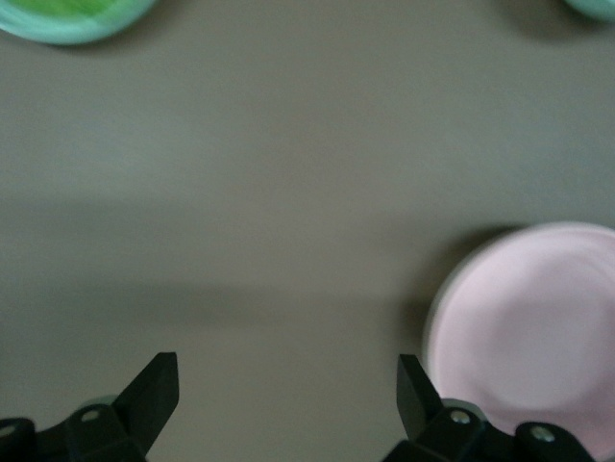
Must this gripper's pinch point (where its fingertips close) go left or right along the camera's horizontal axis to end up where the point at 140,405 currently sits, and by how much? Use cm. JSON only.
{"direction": "left", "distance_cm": 4.5}

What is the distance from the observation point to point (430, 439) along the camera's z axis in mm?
96

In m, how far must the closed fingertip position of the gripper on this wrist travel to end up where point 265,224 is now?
0.162

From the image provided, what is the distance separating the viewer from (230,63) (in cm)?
29.1

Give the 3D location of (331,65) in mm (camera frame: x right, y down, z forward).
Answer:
(16, -132, 290)

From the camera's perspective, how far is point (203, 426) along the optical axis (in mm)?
332

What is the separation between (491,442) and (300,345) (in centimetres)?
23.0

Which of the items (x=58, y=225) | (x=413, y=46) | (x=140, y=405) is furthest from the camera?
(x=58, y=225)

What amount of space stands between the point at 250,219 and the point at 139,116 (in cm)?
12.1

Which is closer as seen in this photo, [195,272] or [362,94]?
[362,94]

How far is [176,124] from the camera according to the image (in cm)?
29.8

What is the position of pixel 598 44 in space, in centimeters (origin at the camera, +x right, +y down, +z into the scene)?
(22.2, -14.7, 28.6)

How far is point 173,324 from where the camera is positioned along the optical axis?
0.320m

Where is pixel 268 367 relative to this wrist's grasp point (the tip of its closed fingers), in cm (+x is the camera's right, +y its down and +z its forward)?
(-2.6, 5.2, 15.9)

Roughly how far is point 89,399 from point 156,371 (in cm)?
25.9

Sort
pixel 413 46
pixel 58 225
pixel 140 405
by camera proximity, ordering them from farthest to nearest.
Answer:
pixel 58 225
pixel 413 46
pixel 140 405

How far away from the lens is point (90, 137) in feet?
0.984

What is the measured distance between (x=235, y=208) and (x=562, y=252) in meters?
0.263

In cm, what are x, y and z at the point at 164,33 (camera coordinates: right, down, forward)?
(-11.4, -15.7, 28.8)

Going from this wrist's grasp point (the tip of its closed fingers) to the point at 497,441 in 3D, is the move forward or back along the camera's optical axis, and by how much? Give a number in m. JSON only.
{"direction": "back", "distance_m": 0.063}

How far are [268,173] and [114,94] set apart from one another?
0.138m

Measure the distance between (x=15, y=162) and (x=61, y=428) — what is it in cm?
28.3

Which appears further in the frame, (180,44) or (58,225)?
(58,225)

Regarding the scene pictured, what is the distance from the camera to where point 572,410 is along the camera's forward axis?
30.9cm

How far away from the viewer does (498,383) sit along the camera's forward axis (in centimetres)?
30.7

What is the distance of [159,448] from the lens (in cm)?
33.5
